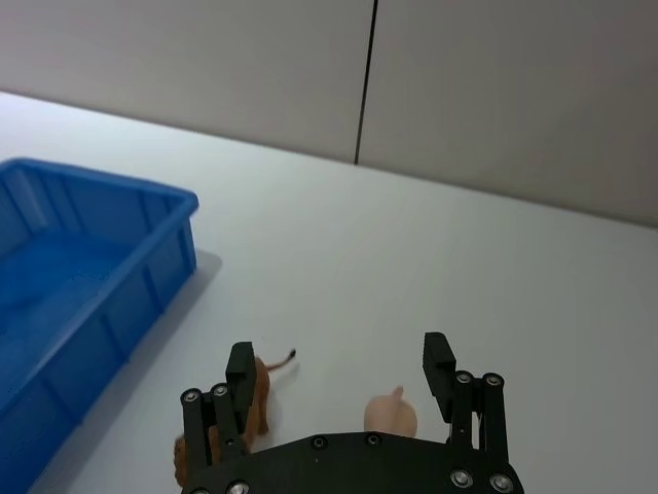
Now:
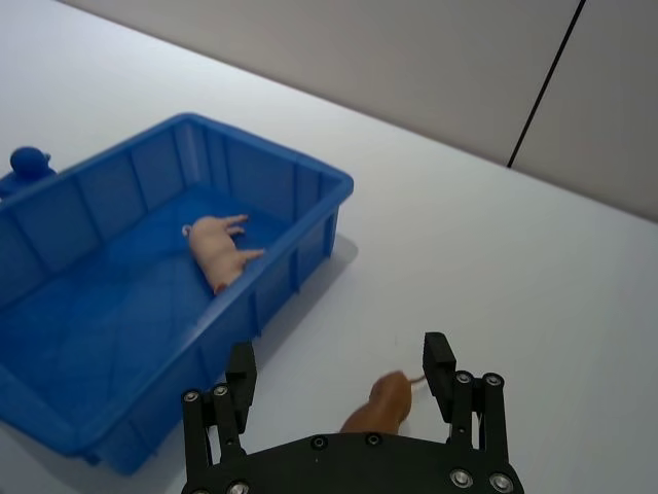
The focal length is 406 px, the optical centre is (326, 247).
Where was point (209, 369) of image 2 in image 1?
[71, 403]
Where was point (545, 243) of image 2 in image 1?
[389, 223]
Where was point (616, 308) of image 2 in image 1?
[449, 264]
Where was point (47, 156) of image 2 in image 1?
out of view
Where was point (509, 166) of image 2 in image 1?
[355, 162]
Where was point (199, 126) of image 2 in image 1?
[32, 169]
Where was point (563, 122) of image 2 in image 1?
[386, 119]
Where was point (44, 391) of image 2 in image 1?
out of view
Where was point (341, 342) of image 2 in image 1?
[212, 347]
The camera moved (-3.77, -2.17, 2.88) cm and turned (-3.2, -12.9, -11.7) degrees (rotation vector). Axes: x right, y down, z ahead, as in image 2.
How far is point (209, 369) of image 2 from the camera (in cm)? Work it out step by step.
Same point in image 1: (71, 403)
Lens distortion: small
Without the rotation = (71, 403) rotated by (3.2, 12.9, 11.7) degrees = (167, 323)
Parallax in y = 323 - 369 = -46 px
Pixels from centre = 323 - 247 = 76 px
Depth = (focal length · move down - pixels from centre · move ahead) / parallax = (406 · (-2.17) - 76 · 2.88) / (-46) = (-881.02 - 218.88) / (-46) = -1099.9 / (-46) = 23.9 cm
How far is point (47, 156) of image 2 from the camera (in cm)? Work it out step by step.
Same point in image 1: out of view, so can't triangulate
Depth by eye ≈ 36.6 cm
